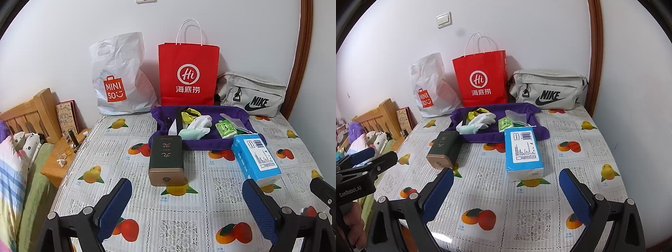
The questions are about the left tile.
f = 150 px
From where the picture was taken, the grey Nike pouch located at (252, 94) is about 0.555m away.
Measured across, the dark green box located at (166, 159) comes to 0.078m.
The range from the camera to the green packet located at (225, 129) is 0.471m.
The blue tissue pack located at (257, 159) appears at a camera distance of 0.344m.
